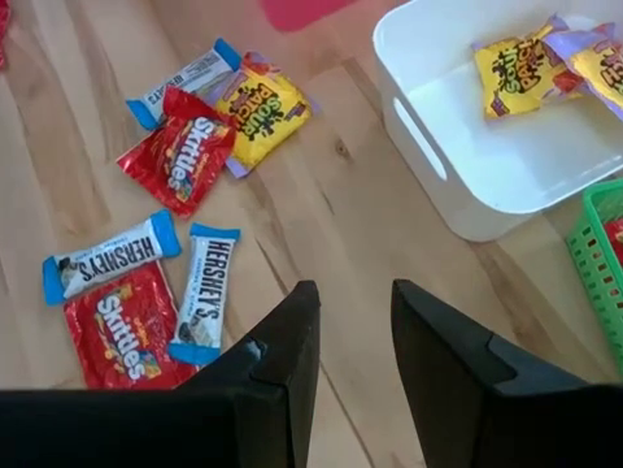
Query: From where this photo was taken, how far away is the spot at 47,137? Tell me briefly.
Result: I'd estimate 0.342 meters.
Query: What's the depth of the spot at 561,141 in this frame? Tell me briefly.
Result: Estimated at 0.279 meters.
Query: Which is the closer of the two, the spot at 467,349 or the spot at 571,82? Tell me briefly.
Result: the spot at 467,349
